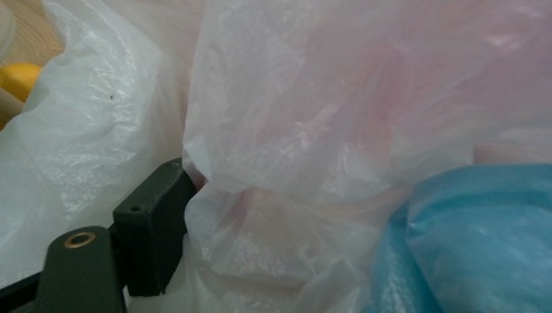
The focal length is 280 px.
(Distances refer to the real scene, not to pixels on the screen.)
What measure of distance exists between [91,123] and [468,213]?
12.4 cm

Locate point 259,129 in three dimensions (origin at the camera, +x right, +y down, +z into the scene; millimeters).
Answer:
(-5, -9, 88)

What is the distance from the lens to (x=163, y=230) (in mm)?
79

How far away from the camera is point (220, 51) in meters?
0.087

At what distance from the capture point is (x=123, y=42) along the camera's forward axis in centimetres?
11.6

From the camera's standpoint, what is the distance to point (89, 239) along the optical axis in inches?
2.61

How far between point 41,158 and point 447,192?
0.126m

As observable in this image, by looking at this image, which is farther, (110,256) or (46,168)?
(46,168)

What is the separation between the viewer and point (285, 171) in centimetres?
8.7

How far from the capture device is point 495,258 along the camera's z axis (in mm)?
68

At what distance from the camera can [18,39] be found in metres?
0.222

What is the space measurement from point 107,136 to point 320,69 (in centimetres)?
7.9

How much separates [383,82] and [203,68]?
0.058 m

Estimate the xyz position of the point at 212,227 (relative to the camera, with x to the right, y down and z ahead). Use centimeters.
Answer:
(-2.0, 2.2, 9.1)

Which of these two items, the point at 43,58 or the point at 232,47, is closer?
the point at 232,47

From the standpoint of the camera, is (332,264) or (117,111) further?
(117,111)

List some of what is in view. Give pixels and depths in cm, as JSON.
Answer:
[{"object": "bag", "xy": [313, 98], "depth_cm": 8.9}]

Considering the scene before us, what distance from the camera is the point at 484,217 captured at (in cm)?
7.6
